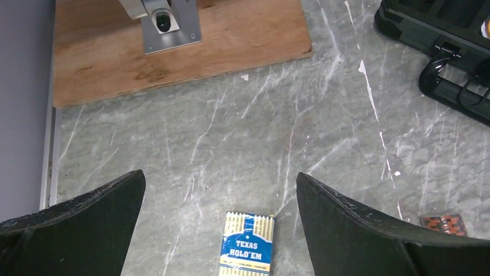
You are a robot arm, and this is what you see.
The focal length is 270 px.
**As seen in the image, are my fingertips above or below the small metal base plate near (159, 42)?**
In the image, the fingertips are below the small metal base plate near (159, 42).

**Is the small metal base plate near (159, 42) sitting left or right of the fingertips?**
Left, that's it.

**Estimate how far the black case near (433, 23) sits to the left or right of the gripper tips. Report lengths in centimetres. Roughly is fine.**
Roughly 27 centimetres to the right.

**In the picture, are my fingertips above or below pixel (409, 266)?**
In the picture, the fingertips are above pixel (409, 266).

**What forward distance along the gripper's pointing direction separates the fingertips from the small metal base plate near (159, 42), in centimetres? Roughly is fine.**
About 33 centimetres, forward only.

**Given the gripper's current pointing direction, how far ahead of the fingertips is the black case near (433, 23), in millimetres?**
The black case near (433, 23) is 267 millimetres ahead.

